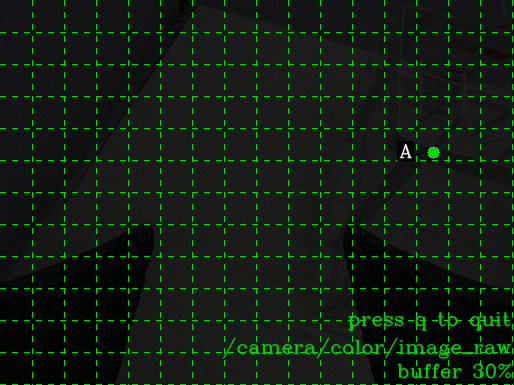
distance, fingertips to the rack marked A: 124 mm.
